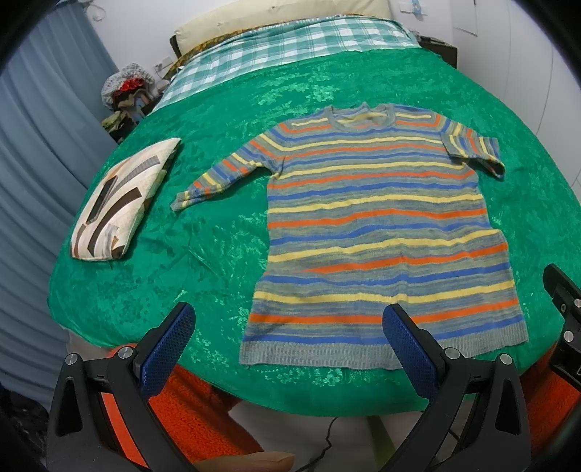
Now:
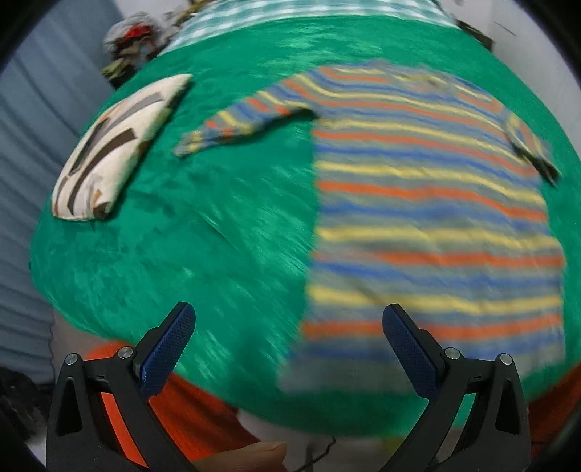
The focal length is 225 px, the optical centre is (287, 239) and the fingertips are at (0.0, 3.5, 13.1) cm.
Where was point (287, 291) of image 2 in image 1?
[247, 299]
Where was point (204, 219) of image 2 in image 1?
[194, 256]
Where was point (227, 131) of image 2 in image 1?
[208, 190]
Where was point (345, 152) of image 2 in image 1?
[289, 197]
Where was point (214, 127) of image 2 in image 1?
[199, 187]
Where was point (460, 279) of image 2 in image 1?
[378, 280]
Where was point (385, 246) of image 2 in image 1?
[314, 262]
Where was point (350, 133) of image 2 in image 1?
[293, 182]
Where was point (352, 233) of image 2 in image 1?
[289, 256]
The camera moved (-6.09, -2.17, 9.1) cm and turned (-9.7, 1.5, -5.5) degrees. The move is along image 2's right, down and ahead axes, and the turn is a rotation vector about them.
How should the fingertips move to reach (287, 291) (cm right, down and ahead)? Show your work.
Same point in image 1: (247, 299)
Lens distortion: small
With the camera's turn undone = (247, 299) rotated by (9.7, -1.5, 5.5) degrees = (238, 256)
Disparity in x = 238 - 287 = -49 px
Pixels from centre = 238 - 287 = -49 px
Depth = (focal length * move right - pixels from centre * move ahead) / disparity = (225 * (-6.09) - (-49) * 9.1) / (-49) = (-1370.25 - (-445.9)) / (-49) = -924.35 / (-49) = 18.9 cm
Right of the camera = (x - centre x) * depth / focal length = (287 - 287) * 18.9 / 225 = 0.0 cm
Down from the camera = (y - centre y) * depth / focal length = (291 - 239) * 18.9 / 225 = 4.4 cm
Offset = (right, down, depth) - fingertips = (0.0, 4.4, 18.9) - (0.0, 3.5, 13.1) = (0.0, 0.9, 5.8) cm
If I closed now, would that point be between the fingertips? no
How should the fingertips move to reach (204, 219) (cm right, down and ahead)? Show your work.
Same point in image 1: (194, 256)
Lens distortion: too large to triangulate
Estimated depth ~ 22.6 cm
Right of the camera ~ -8.8 cm
Down from the camera ~ -2.1 cm
Offset = (right, down, depth) - fingertips = (-8.8, -2.1, 22.6) - (0.0, 3.5, 13.1) = (-8.8, -5.6, 9.5) cm
If I closed now, would that point be between the fingertips? no
